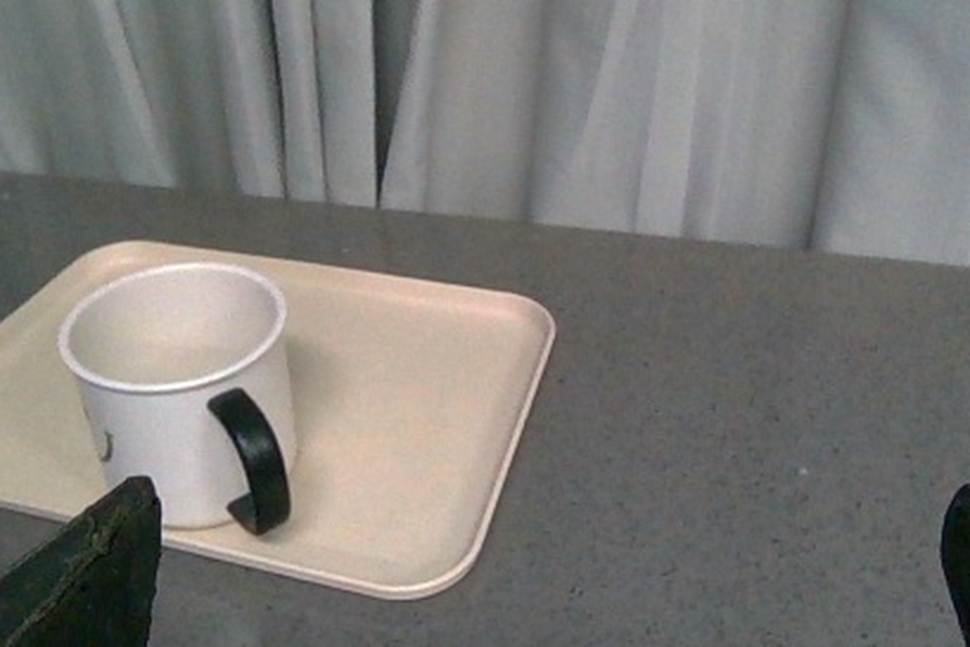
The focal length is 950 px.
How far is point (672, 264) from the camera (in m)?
0.62
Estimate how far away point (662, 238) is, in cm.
65.2
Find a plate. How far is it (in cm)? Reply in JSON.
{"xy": [428, 430], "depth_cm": 47.7}
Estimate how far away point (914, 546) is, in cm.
40.9
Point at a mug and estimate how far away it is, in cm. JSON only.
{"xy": [167, 392], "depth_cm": 37.5}
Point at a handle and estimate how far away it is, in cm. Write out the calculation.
Pixel: (252, 460)
Opposite edges: (236, 389), (266, 533)
Size in pixels = √((266 - 236)² + (533 - 389)²) = 147 px
Actual size ≈ 6.1 cm
Depth = focal length × actual size / size in pixels = 950 × 6.1 / 147 = 39.4 cm
